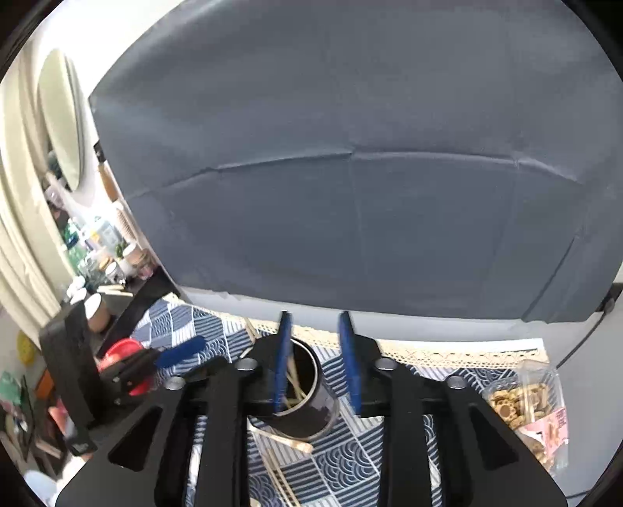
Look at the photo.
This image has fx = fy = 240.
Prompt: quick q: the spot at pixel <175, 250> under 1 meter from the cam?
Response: Yes

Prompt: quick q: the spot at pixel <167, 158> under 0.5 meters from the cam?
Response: Yes

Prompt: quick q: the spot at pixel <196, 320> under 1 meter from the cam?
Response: Yes

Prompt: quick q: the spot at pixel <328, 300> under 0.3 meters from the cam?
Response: No

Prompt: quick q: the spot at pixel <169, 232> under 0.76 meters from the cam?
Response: Yes

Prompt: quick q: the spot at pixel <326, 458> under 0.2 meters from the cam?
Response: No

